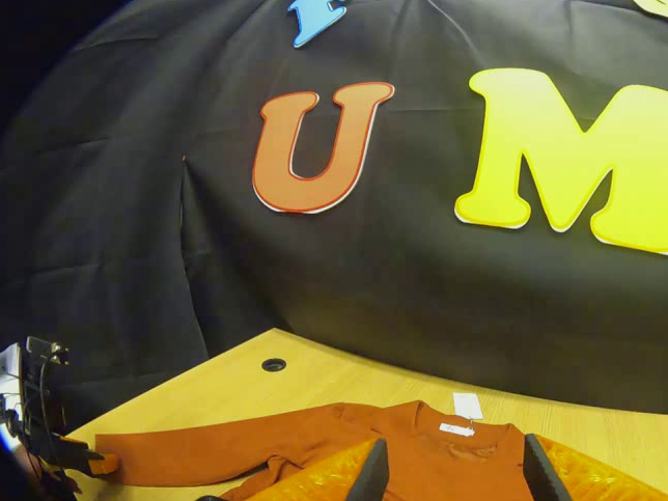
What depth does the camera see the spot at [509, 187] at? Tell me briefly.
Answer:
That's 42.4 centimeters.
What depth does the camera see the spot at [600, 411] at? Tell me briefly.
Answer:
That's 37.0 centimeters.
What depth does the camera see the spot at [522, 477] at? Tell me briefly.
Answer:
That's 27.7 centimeters.
What depth does the camera see the spot at [566, 148] at? Tell me briefly.
Answer:
That's 36.6 centimeters.
